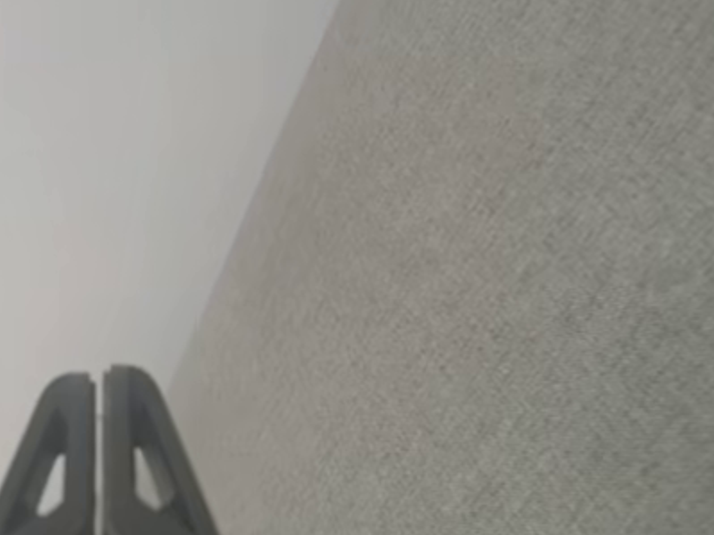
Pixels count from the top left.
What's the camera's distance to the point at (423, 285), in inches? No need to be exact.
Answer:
11 in
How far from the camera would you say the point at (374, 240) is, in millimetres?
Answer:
297 mm
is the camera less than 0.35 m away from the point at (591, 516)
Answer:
Yep
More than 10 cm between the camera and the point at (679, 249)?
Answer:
Yep
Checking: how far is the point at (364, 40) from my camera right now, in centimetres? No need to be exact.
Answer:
35 cm
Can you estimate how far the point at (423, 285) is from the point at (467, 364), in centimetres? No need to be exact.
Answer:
3 cm
